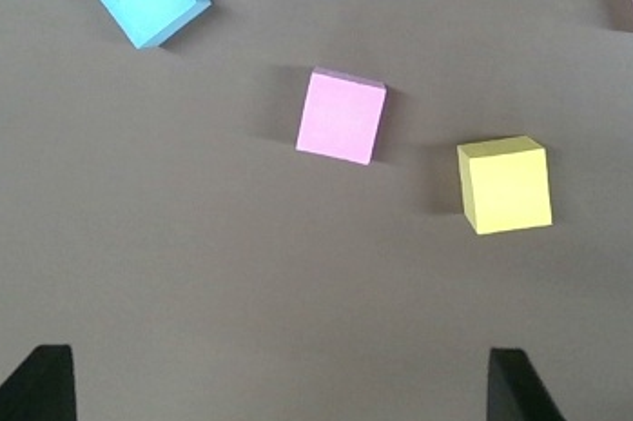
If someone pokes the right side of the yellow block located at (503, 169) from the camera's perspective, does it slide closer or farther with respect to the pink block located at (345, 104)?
closer
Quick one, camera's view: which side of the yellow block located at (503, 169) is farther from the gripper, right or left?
right
